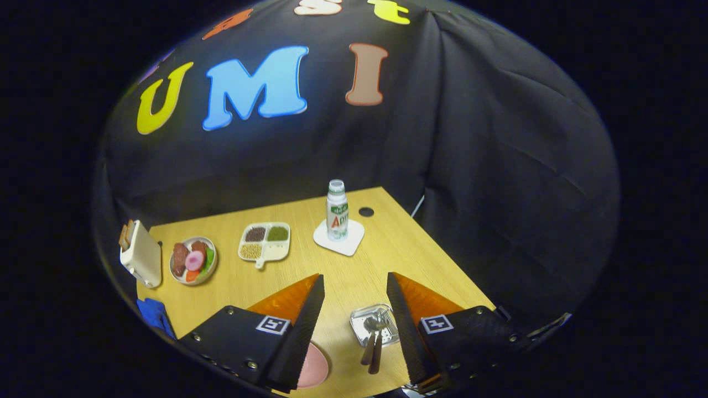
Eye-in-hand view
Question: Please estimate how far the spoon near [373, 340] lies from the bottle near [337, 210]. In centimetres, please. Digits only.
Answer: 36.7

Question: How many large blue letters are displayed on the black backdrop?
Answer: One letter

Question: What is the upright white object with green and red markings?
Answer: A bottle

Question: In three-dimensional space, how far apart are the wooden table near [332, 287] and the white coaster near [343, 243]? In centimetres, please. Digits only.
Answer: 16.6

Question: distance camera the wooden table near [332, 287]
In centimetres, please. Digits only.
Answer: 38.8

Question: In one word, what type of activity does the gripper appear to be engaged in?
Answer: Manipulation

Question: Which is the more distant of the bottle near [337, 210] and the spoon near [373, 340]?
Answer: bottle

